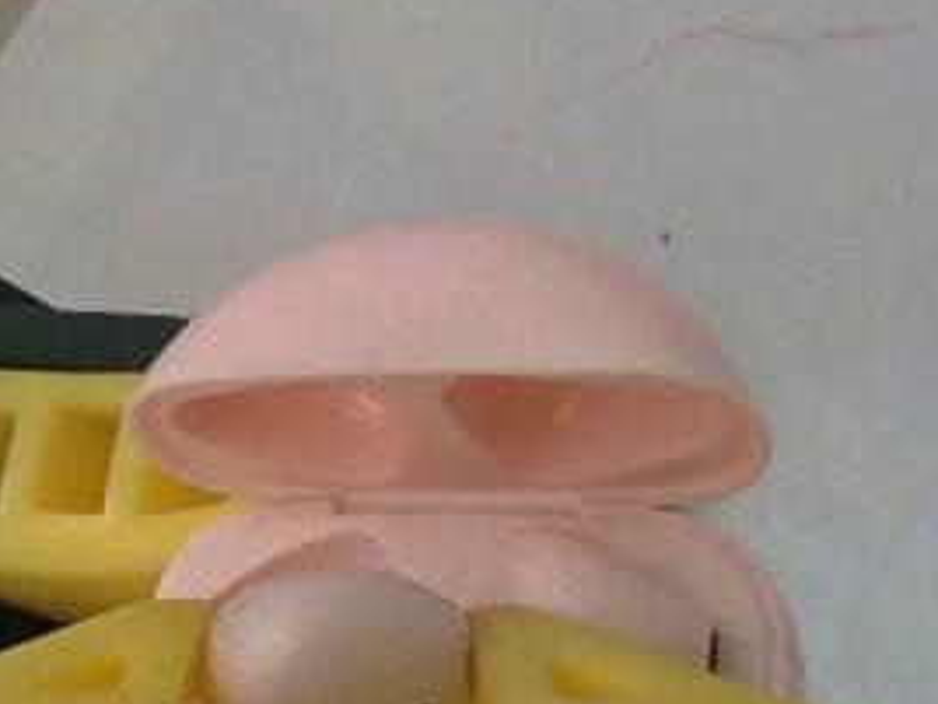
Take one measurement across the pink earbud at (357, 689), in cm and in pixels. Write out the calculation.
True size ≈ 1.5 cm
Edges: (203, 683), (459, 693)
Size in the image = √((459 - 203)² + (693 - 683)²) = 256 px
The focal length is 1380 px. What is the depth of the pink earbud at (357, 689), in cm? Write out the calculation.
Depth = focal length · true size / size in the image = 1380 · 1.5 / 256 = 8.1 cm
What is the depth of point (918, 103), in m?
0.353
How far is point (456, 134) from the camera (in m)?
0.459
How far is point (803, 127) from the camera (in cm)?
37.2
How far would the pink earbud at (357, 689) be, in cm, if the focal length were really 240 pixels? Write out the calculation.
Depth = focal length · true size / size in the image = 240 · 1.5 / 256 = 1.4 cm
